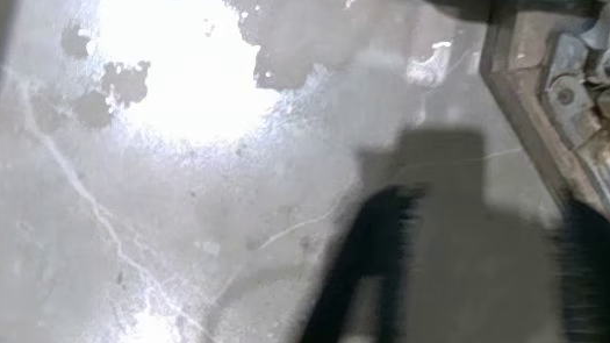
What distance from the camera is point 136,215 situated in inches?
15.80

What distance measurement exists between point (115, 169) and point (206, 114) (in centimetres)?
5.4

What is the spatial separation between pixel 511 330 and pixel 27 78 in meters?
0.286

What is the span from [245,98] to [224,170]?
0.039 meters

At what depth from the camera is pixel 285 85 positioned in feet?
1.307

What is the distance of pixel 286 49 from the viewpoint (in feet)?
1.302

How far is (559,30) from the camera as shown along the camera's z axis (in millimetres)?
362

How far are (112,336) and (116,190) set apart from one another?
7.8 centimetres

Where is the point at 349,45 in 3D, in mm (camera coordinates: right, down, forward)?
(24, -64, 397)

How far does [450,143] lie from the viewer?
0.402 m

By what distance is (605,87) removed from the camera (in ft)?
1.120

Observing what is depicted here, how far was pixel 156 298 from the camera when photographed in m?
0.405

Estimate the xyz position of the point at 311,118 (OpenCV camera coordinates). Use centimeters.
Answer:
(0.5, -2.7, 40.0)

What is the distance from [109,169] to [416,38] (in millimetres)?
171

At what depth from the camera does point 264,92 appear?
39.8 centimetres

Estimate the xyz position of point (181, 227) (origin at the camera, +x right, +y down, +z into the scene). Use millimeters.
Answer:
(-63, 30, 403)

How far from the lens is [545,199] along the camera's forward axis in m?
0.405

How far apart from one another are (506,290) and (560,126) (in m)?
0.100
